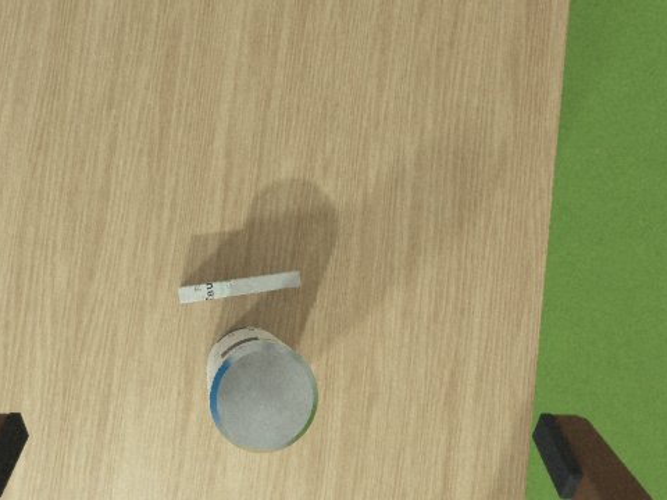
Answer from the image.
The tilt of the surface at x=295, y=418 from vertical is 90°.
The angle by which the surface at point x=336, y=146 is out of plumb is 90°.
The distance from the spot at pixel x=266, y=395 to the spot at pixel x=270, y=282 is 10.4 cm.
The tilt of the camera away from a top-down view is 14°.
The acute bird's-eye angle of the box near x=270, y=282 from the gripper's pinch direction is 8°.
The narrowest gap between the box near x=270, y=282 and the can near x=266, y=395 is 2.7 cm.
